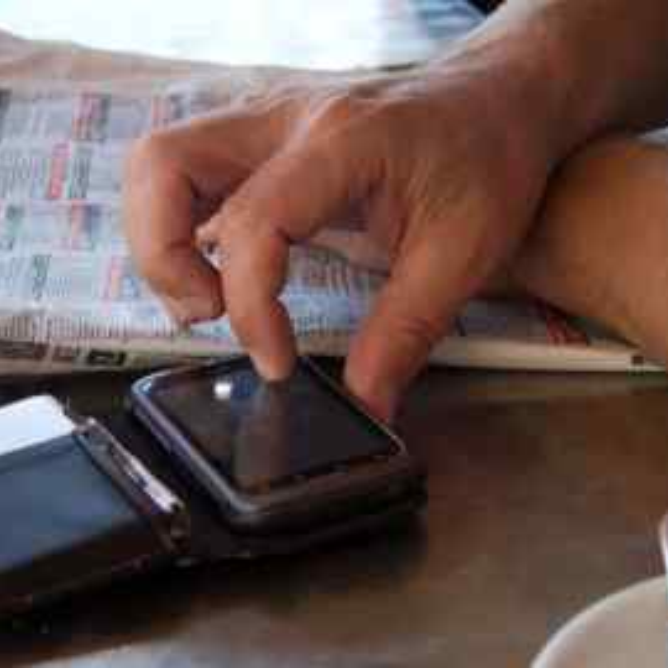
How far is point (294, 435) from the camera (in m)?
0.64
